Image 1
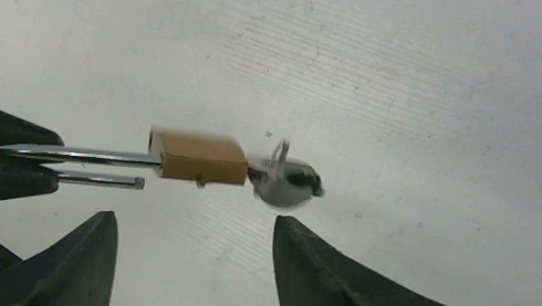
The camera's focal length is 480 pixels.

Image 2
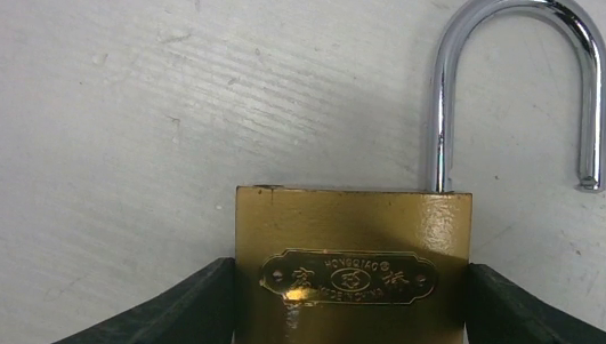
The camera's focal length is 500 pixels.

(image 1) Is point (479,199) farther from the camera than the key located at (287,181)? Yes
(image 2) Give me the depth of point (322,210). Its depth is about 5.3 inches.
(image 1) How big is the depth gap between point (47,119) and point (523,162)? 4.2 inches more distance.
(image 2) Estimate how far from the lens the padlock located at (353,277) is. Looks like 5.2 inches.
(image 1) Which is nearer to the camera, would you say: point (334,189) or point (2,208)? Closer: point (334,189)
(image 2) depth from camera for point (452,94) The camera is 5.8 inches from point (452,94).
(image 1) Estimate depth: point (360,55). 14.9 inches.
